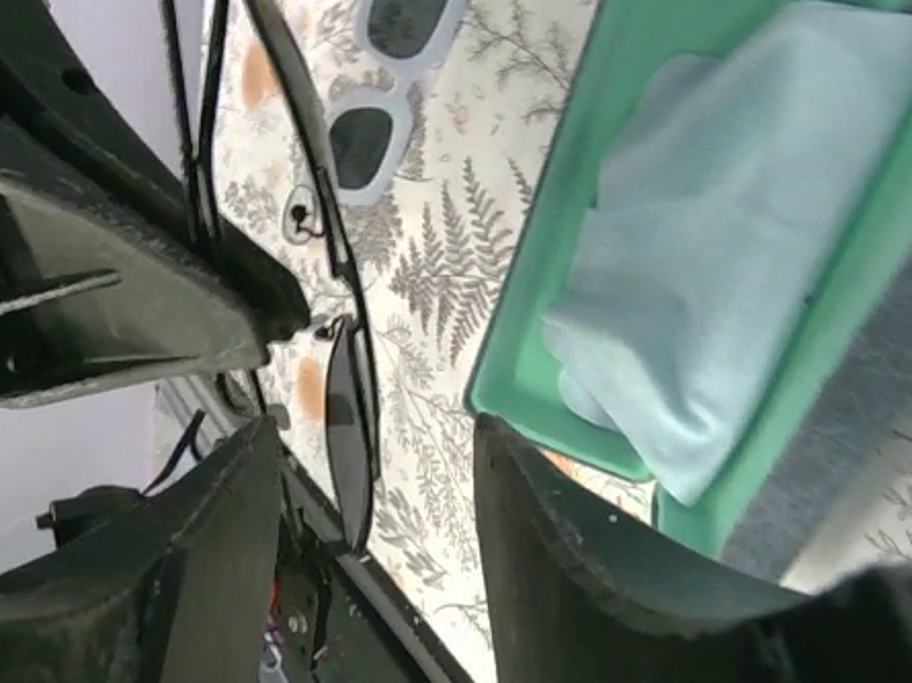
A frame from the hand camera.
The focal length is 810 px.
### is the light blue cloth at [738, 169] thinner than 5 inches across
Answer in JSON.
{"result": true}

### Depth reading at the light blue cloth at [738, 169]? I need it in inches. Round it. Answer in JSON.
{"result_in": 8}

